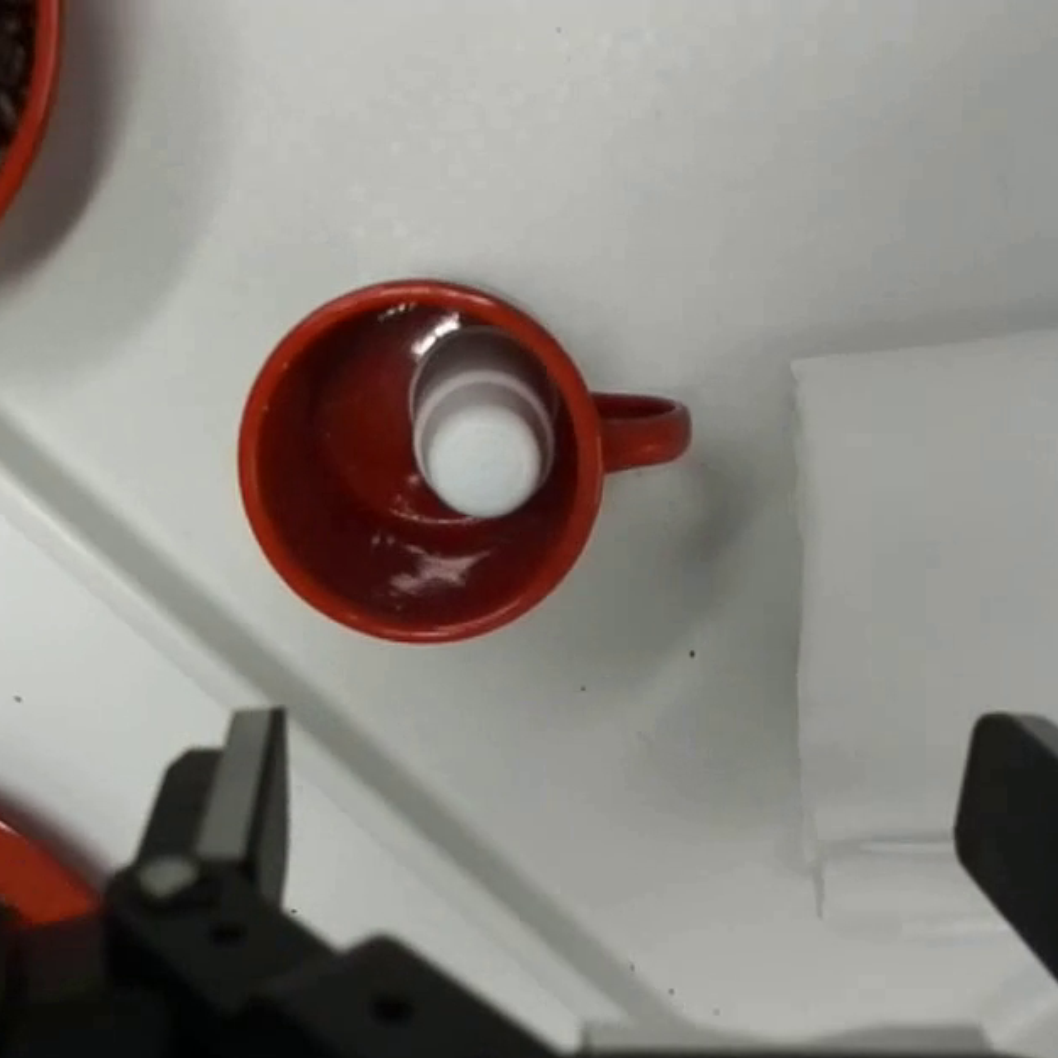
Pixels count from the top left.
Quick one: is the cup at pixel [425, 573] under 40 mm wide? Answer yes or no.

No.

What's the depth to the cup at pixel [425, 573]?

Around 36.2 cm.

